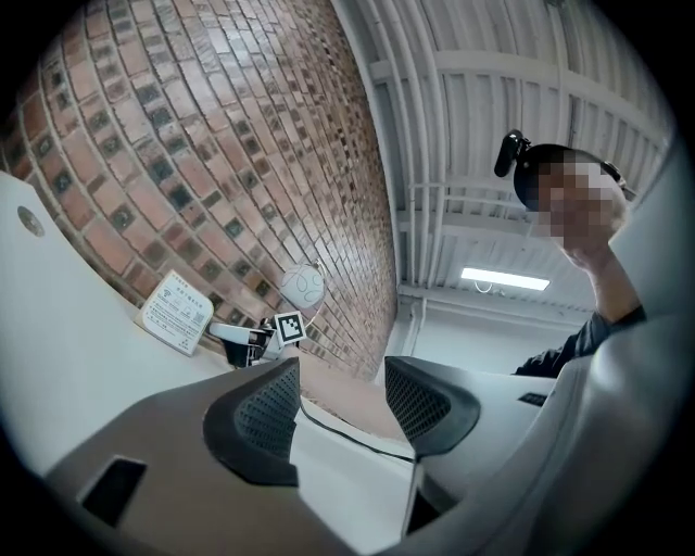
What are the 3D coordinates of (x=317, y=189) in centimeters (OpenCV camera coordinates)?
(-10.5, -35.6, 62.8)

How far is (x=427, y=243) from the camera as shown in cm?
195.2

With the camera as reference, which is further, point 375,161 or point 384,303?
point 384,303

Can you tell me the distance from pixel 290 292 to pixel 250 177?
0.35 meters

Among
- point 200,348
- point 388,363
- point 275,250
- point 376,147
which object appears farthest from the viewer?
point 376,147

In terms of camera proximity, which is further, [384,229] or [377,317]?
[377,317]

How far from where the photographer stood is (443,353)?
259.8 centimetres

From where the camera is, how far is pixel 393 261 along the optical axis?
2129mm

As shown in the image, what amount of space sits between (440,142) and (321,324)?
5.321 feet

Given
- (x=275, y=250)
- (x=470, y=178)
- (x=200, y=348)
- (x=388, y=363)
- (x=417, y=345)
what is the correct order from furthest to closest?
1. (x=417, y=345)
2. (x=470, y=178)
3. (x=275, y=250)
4. (x=200, y=348)
5. (x=388, y=363)

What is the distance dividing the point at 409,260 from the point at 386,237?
3.666ft

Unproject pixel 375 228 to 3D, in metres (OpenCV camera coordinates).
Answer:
(0.262, -0.386, 1.304)

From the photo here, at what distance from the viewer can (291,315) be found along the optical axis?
348 millimetres

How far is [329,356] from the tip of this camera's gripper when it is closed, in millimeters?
991

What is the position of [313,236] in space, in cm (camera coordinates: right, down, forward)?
(-12.3, -16.3, 66.3)

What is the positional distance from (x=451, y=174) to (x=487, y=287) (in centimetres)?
204.4

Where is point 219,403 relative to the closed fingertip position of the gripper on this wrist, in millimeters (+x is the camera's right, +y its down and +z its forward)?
(-50, -9, -70)

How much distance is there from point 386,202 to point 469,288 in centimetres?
247.8

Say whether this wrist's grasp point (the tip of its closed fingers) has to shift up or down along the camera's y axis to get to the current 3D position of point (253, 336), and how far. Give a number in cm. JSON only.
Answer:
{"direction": "down", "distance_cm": 6.6}

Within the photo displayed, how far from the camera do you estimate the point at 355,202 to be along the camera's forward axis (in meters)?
0.93

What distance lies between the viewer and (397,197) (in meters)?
1.97

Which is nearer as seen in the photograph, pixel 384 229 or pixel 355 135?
pixel 355 135

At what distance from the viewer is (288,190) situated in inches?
19.90

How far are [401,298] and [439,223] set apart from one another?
74.82 inches

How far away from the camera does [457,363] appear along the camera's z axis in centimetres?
240.9

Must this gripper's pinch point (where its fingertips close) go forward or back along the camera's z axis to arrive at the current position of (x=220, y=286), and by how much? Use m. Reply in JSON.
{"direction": "forward", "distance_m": 0.264}

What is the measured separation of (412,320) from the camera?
122.74 inches
